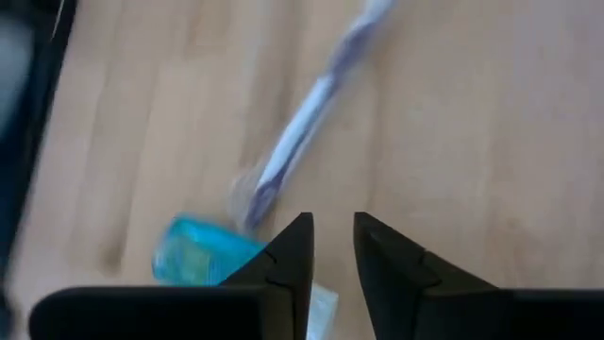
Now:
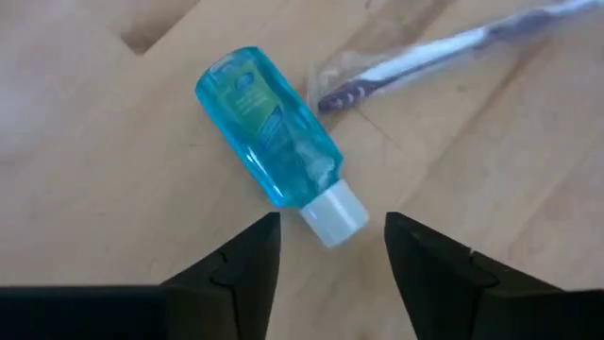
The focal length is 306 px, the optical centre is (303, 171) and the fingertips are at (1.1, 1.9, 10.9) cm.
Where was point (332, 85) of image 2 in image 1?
[248, 202]
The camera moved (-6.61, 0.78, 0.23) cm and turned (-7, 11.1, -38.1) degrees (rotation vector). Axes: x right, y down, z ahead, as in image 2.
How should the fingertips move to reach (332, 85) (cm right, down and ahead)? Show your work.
Same point in image 1: (248, 202)
Lens distortion: small
With the camera's turn undone = (248, 202) rotated by (7, -11.1, 38.1) degrees = (192, 105)
Disparity in x = 192 - 332 = -140 px
Pixels from centre = 192 - 303 = -111 px
Depth = (focal length · move right - pixels from centre · move ahead) / disparity = (306 · (-6.61) - (-111) · 0.23) / (-140) = (-2022.66 - (-25.53)) / (-140) = -1997.13 / (-140) = 14.3 cm
Right of the camera = (x - centre x) · depth / focal length = (332 - 303) · 14.3 / 306 = 1.4 cm
Down from the camera = (y - centre y) · depth / focal length = (85 - 171) · 14.3 / 306 = -4.0 cm
From the fingertips = (right, down, depth) - fingertips = (1.4, -4.0, 14.3) - (1.1, 1.9, 10.9) = (0.3, -5.9, 3.4) cm
Between the fingers? no
